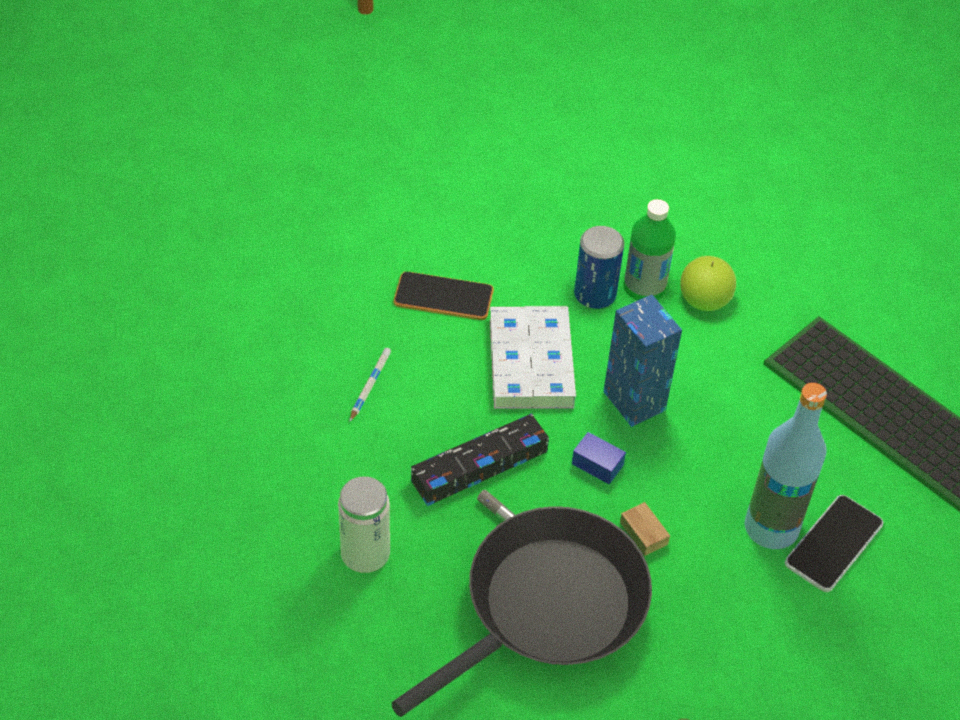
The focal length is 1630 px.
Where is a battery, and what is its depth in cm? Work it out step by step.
Position in the image: (494, 505)
Edge pixels: (480, 494), (509, 517)
Size in pixels = sqrt((509 - 480)^2 + (517 - 494)^2) = 37 px
True size ≈ 5.2 cm
Distance = focal length * true size / size in pixels = 1630 * 5.2 / 37 = 229.1 cm
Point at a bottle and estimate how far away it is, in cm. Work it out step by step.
Position in the image: (788, 474)
Edge pixels: (763, 456), (818, 474)
Size in pixels = sqrt((818 - 763)^2 + (474 - 456)^2) = 58 px
True size ≈ 7.5 cm
Distance = focal length * true size / size in pixels = 1630 * 7.5 / 58 = 210.8 cm
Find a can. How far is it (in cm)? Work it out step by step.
Position in the image: (598, 267)
Edge pixels: (594, 308), (604, 226)
Size in pixels = sqrt((604 - 594)^2 + (308 - 226)^2) = 83 px
True size ≈ 13.2 cm
Distance = focal length * true size / size in pixels = 1630 * 13.2 / 83 = 259.2 cm
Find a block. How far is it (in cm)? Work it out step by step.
Position in the image: (644, 528)
Edge pixels: (630, 509), (659, 548)
Size in pixels = sqrt((659 - 630)^2 + (548 - 509)^2) = 49 px
True size ≈ 6.8 cm
Distance = focal length * true size / size in pixels = 1630 * 6.8 / 49 = 226.2 cm
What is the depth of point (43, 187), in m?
2.615
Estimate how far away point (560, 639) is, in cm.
212.8
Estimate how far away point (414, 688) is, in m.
2.005
